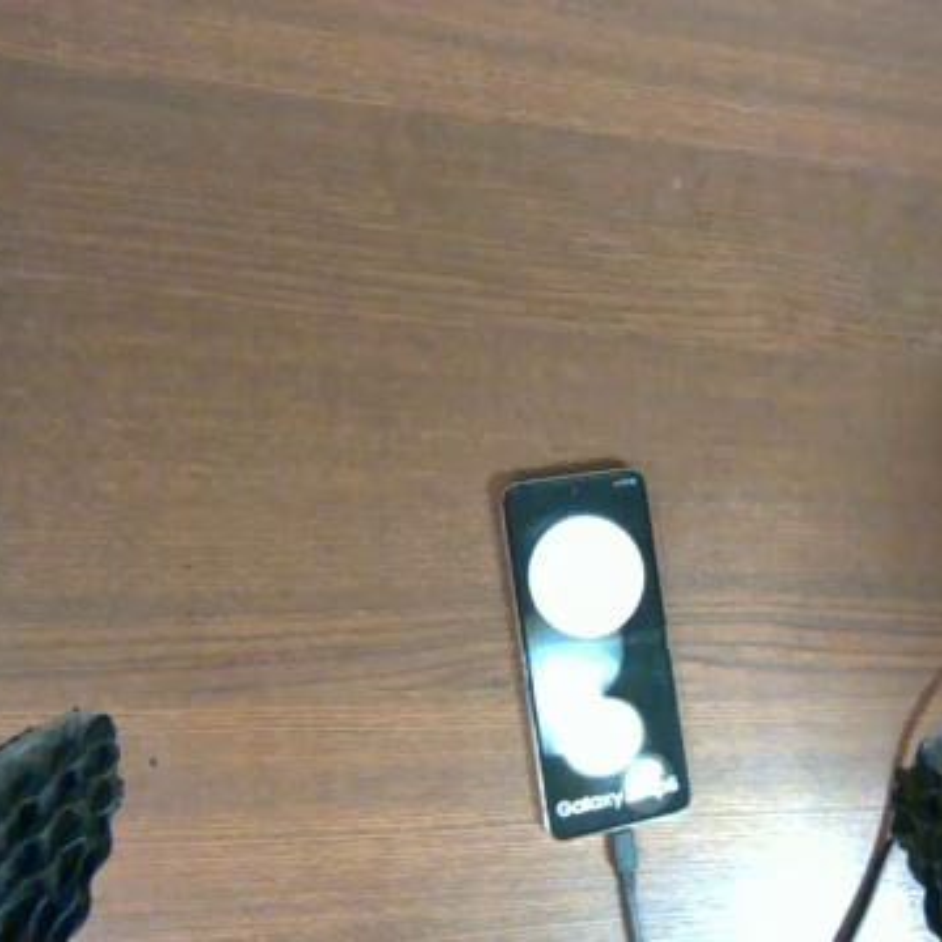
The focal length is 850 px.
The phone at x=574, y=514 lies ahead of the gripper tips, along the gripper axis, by twenty-eight centimetres.
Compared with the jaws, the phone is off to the right.
